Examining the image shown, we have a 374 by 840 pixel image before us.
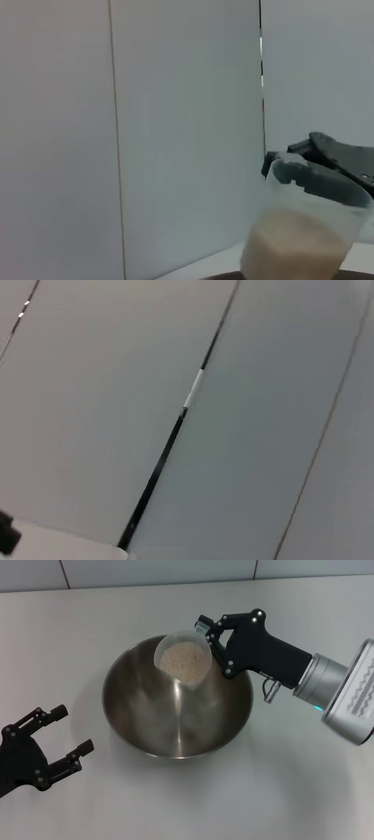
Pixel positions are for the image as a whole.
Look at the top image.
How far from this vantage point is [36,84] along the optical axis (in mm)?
569

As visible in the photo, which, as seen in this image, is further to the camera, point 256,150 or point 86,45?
point 256,150

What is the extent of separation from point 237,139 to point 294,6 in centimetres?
27.5

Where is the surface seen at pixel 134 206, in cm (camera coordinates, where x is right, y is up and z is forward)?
(-7.4, -9.3, 68.5)

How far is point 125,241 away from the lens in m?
0.667

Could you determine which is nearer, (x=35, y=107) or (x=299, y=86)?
(x=35, y=107)

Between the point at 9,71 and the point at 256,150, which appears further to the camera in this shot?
the point at 256,150

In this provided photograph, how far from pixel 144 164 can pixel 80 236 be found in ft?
0.482

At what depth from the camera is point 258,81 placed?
972mm

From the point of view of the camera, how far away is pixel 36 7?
0.575 m

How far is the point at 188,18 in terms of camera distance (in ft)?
2.626

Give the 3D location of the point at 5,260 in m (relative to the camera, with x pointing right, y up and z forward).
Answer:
(-0.193, -0.129, 0.528)

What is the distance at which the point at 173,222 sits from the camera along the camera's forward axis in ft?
2.458

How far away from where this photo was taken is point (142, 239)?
27.32 inches

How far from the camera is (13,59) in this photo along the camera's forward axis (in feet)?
1.796

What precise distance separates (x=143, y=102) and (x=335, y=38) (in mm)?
394

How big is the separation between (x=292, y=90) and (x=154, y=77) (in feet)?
1.076

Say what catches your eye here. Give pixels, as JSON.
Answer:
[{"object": "cup", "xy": [304, 235]}]
